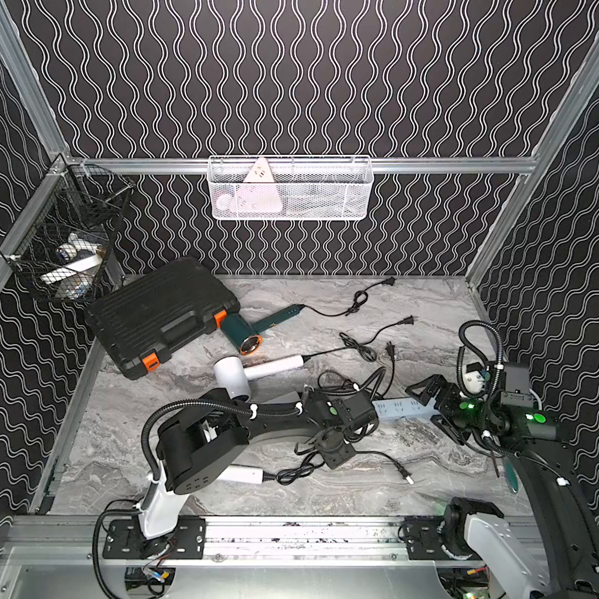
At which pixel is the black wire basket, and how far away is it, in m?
(60, 250), 0.854 m
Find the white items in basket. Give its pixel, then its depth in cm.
(80, 260), 77.5 cm
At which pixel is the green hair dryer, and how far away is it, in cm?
(246, 336), 99.3 cm
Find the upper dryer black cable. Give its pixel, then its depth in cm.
(364, 349), 103.7 cm
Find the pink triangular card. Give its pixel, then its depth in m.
(258, 192), 0.874 m
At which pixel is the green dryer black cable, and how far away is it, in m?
(361, 297), 1.174 m
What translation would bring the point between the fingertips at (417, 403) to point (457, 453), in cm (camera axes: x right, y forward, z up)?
12.2, 7.6, -13.5
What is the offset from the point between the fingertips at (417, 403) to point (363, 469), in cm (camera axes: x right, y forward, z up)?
-10.2, 5.7, -16.6
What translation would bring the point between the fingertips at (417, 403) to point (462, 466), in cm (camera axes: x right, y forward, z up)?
12.8, 6.1, -16.0
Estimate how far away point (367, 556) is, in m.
0.750
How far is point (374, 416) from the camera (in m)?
0.711
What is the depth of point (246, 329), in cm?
103.1
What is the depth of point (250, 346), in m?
1.038
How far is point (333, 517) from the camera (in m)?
0.793
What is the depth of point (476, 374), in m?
0.731
